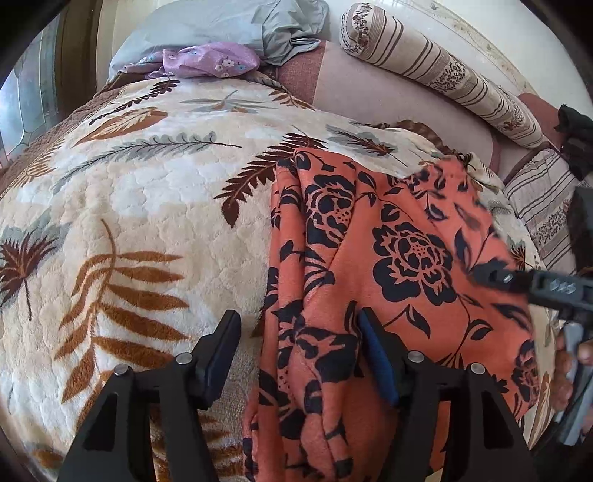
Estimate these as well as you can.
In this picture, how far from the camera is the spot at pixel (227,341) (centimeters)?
approx. 9.0 cm

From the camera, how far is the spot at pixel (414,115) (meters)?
approx. 0.456 m

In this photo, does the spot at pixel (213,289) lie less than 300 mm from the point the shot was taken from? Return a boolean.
true

